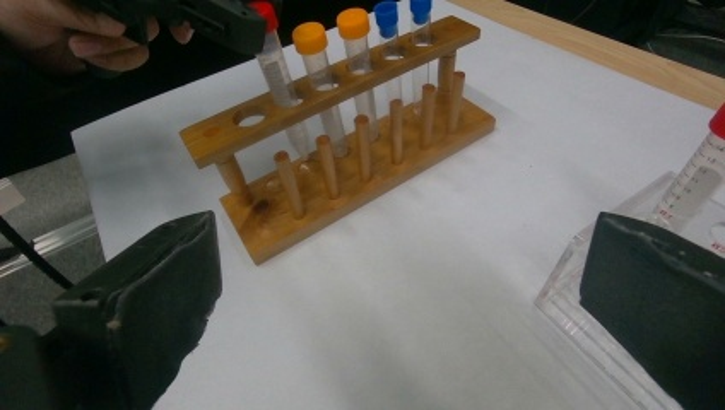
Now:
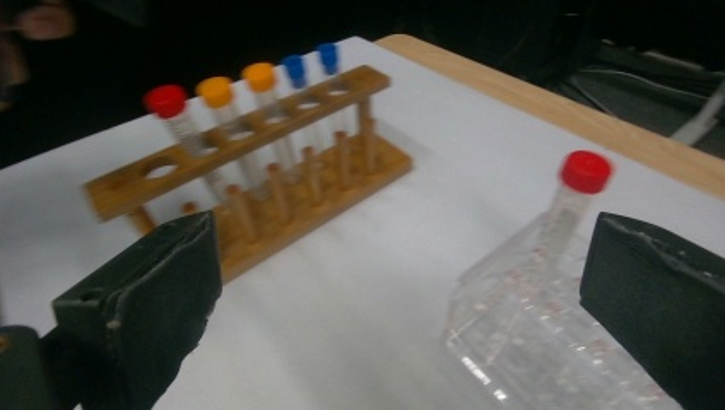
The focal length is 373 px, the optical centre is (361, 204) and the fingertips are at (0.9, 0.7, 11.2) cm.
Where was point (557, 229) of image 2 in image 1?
[691, 190]
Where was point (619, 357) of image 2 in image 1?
out of view
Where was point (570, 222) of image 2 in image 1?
[711, 182]
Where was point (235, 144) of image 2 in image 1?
[320, 96]
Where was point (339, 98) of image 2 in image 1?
[425, 50]
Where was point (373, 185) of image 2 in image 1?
[454, 145]
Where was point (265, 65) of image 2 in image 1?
[359, 11]
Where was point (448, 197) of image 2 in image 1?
[534, 160]
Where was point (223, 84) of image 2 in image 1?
[318, 30]
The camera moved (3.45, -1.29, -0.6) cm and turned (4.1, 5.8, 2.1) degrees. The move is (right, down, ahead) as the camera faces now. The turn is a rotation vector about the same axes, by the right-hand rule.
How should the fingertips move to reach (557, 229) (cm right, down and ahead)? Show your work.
Same point in image 1: (691, 190)
Lens distortion: small
Without the rotation = (691, 190) rotated by (-4.1, -5.8, -2.1) degrees = (629, 206)
Disparity in x = 629 - 557 = 72 px
Pixels from centre = 629 - 361 = 268 px
Depth = (focal length * move right - pixels from centre * move ahead) / disparity = (373 * 3.45 - 268 * (-0.6)) / 72 = (1286.85 - (-160.8)) / 72 = 1447.65 / 72 = 20.1 cm
Right of the camera = (x - centre x) * depth / focal length = (557 - 361) * 20.1 / 373 = 10.6 cm
Down from the camera = (y - centre y) * depth / focal length = (229 - 204) * 20.1 / 373 = 1.3 cm
From the fingertips = (right, down, depth) - fingertips = (10.6, 1.3, 20.1) - (0.9, 0.7, 11.2) = (9.7, 0.6, 8.9) cm
Between the fingers? no
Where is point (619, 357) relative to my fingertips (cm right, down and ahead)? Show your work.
Same point in image 1: out of view, so can't triangulate
Estimated depth: about 16.6 cm
Right of the camera = (x - centre x) * depth / focal length = (619 - 361) * 16.6 / 373 = 11.5 cm
Down from the camera = (y - centre y) * depth / focal length = (357 - 204) * 16.6 / 373 = 6.8 cm
From the fingertips = (right, down, depth) - fingertips = (11.5, 6.8, 16.6) - (0.9, 0.7, 11.2) = (10.6, 6.1, 5.4) cm
Between the fingers? no
